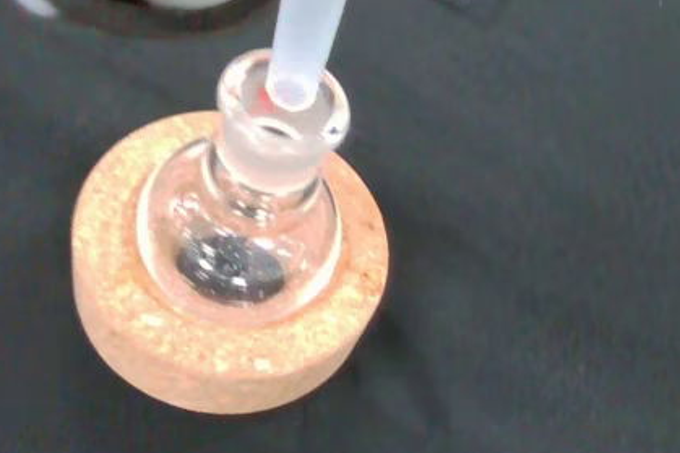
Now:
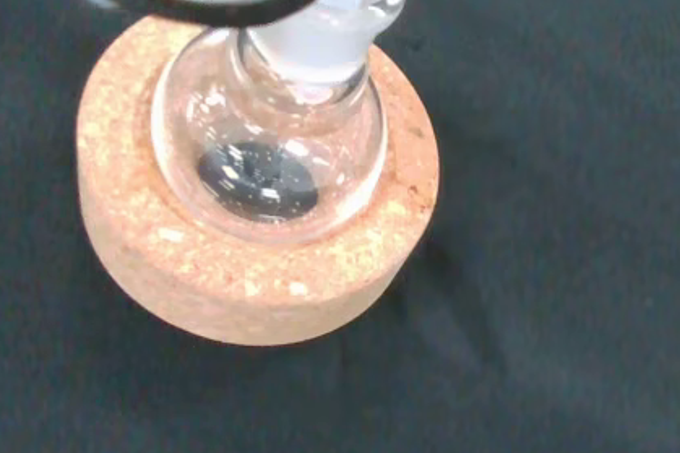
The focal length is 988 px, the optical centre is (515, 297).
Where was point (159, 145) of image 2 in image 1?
[143, 243]
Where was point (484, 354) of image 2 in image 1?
[431, 418]
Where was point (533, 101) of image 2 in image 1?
[478, 192]
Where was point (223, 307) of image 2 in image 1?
[196, 382]
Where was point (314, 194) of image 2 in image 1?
[278, 281]
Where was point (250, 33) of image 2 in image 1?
[219, 150]
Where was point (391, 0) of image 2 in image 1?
[336, 127]
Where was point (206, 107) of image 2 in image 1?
[183, 211]
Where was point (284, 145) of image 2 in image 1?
[252, 240]
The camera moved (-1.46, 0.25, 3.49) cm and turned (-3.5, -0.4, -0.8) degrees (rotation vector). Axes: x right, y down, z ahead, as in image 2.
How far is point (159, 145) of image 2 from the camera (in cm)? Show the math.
Match in image 1: (143, 243)
Lens distortion: small
Without the rotation = (143, 243) rotated by (3.5, 0.4, 0.8) degrees = (150, 177)
Shift in y = 177 − 145 = 32 px
Pixels from centre = 177 − 297 = -120 px
Depth = (focal length × move down − pixels from centre × move ahead) / shift = (988 × 0.25 − (-120) × 3.49) / 32 = (247 − (-418.8)) / 32 = 665.8 / 32 = 20.8 cm
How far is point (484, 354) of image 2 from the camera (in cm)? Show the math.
Match in image 1: (431, 418)
Lens distortion: small
Without the rotation = (431, 418) rotated by (3.5, 0.4, 0.8) degrees = (437, 356)
Shift in x = 437 − 484 = -47 px
Pixels from centre = 437 − 515 = -78 px
Depth = (focal length × move right − pixels from centre × move ahead) / shift = (988 × (-1.46) − (-78) × 3.49) / (-47) = (-1442.48 − (-272.22)) / (-47) = -1170.26 / (-47) = 24.9 cm
